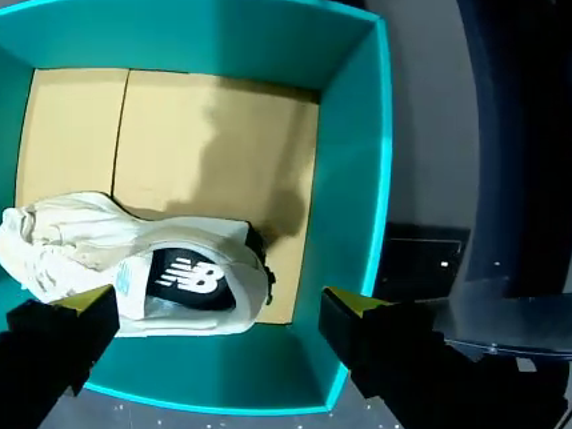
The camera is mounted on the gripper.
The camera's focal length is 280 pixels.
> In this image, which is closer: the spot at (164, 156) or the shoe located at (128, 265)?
I'd say the shoe located at (128, 265).
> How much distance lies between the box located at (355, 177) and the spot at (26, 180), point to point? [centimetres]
Looks like 35.8 cm.
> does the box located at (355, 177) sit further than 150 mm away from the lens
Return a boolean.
True
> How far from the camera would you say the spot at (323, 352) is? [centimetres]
Roughly 21.7 cm.
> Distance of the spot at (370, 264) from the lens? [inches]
Estimated at 6.9 in.
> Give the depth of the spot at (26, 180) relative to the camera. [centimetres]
I'd say 22.7 cm.
